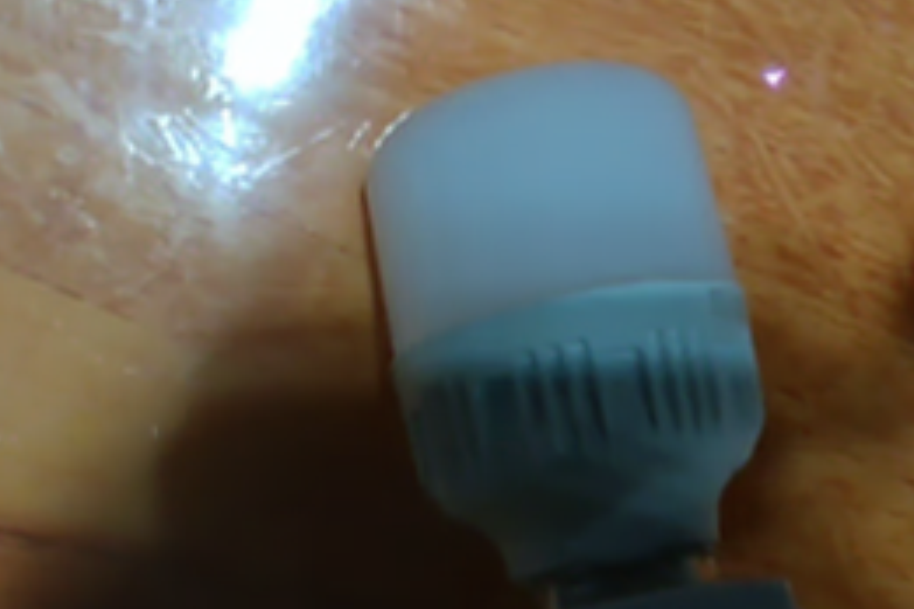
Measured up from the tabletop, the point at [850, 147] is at 0 cm.
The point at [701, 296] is 5 cm above the tabletop.
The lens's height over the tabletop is 25 cm.
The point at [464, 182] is 4 cm above the tabletop.
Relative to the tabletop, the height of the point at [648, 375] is 5 cm.
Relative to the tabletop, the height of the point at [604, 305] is 5 cm.
